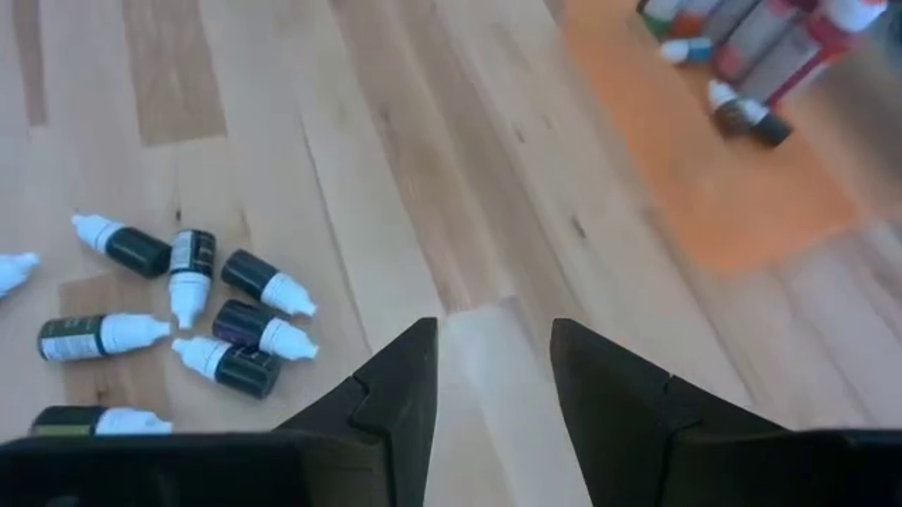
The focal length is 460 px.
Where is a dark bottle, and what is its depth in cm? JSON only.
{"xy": [120, 241], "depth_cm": 21.7}
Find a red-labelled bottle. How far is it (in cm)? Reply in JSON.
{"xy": [819, 40], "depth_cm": 30.6}
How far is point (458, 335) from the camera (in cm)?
24.7
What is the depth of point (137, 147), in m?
0.258
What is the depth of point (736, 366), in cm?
27.2
